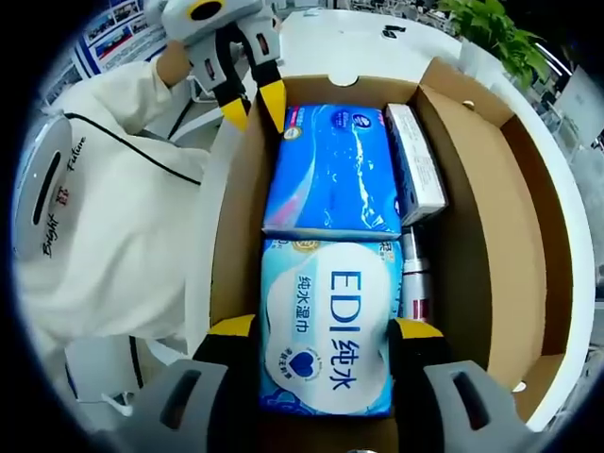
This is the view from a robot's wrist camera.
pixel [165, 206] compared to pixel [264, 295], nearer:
pixel [264, 295]
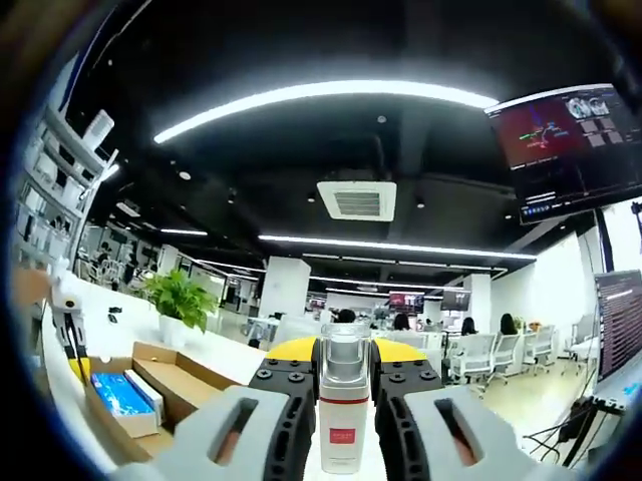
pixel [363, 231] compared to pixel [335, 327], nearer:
pixel [335, 327]
